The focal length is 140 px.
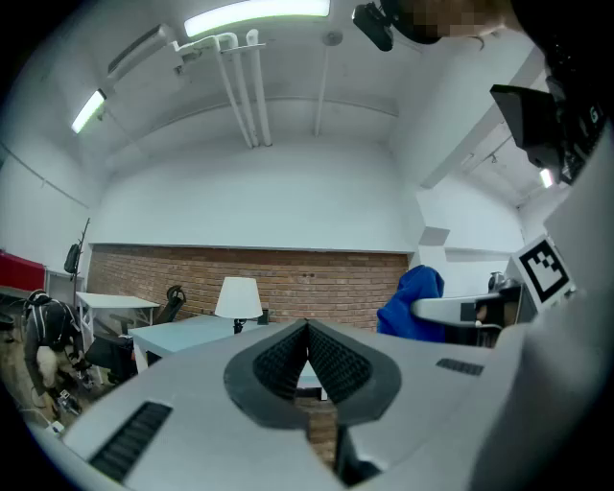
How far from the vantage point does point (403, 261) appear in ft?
4.714

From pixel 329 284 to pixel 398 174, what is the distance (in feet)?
5.624

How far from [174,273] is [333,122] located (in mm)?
2783

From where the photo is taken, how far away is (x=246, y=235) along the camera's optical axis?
51.66 inches

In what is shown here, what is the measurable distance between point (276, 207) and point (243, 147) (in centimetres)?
116.3

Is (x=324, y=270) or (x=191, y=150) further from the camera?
(x=191, y=150)

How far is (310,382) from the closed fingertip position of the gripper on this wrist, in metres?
0.592

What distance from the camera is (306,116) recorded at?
5.118 ft

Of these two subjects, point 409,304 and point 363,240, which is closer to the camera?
point 409,304

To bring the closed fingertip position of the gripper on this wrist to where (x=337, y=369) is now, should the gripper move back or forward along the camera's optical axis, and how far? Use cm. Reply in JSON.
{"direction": "back", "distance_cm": 3.9}

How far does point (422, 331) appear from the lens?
0.134 m

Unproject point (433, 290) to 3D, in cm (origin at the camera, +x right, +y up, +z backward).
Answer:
(15.9, -5.3, -14.2)

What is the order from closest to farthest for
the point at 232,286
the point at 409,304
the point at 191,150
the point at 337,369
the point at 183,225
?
the point at 337,369
the point at 409,304
the point at 232,286
the point at 183,225
the point at 191,150

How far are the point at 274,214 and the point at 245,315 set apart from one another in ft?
3.385

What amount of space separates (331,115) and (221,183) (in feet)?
5.466

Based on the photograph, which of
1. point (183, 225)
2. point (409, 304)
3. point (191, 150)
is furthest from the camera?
point (191, 150)

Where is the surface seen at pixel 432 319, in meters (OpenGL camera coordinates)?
(0.144, -0.082, -0.123)

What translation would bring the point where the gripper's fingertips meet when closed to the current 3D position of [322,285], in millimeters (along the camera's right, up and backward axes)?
(156, -307, -1237)

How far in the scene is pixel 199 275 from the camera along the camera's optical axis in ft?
4.327

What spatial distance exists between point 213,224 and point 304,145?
4.951ft

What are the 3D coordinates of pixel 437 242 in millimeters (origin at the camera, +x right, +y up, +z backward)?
(1453, 60, -1265)

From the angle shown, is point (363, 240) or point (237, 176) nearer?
point (363, 240)

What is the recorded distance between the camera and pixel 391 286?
4.458 ft

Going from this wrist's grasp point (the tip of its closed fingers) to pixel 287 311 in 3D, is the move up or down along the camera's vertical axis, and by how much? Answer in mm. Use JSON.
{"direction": "down", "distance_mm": 535}

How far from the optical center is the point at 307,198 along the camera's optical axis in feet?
4.753

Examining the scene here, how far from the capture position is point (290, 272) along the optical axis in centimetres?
137.0

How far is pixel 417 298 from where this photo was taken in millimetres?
150
